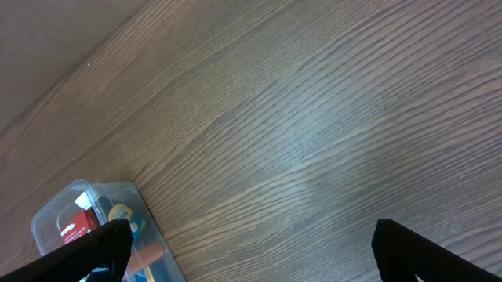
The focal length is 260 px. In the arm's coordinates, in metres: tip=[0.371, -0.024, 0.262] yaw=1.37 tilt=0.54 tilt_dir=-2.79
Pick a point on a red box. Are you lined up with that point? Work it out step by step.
Red box: pixel (84, 223)
Where the gripper would land: (308, 169)
Error right in the image ≈ -0.328 m
Error up in the image ≈ -0.088 m
Image right, in the arm's axes = (cos(yaw), sin(yaw)) = (cos(1.37), sin(1.37)) = (0.199, 0.980)
Image up, in the arm's axes = (-sin(yaw), cos(yaw)) = (-0.980, 0.199)
Move = error right × image right + error up × image up = -0.328 × (0.199, 0.980) + (-0.088) × (-0.980, 0.199) = (0.021, -0.339) m
Goal = tip + move = (0.371, -0.024) + (0.021, -0.339) = (0.392, -0.363) m
Length of the move = √(0.021² + (-0.339)²) = 0.340 m
Lined up (within 0.02 m)? 0.340 ≥ 0.02, so no
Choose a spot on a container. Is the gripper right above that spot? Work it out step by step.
Container: pixel (112, 199)
Where the gripper would land: (308, 169)
Error right in the image ≈ -0.293 m
Error up in the image ≈ -0.053 m
Image right, in the arm's axes = (cos(yaw), sin(yaw)) = (cos(1.37), sin(1.37)) = (0.199, 0.980)
Image up, in the arm's axes = (-sin(yaw), cos(yaw)) = (-0.980, 0.199)
Move = error right × image right + error up × image up = -0.293 × (0.199, 0.980) + (-0.053) × (-0.980, 0.199) = (-0.006, -0.298) m
Goal = tip + move = (0.371, -0.024) + (-0.006, -0.298) = (0.365, -0.322) m
Length of the move = √((-0.006)² + (-0.298)²) = 0.298 m
Lined up (within 0.02 m)? 0.298 ≥ 0.02, so no
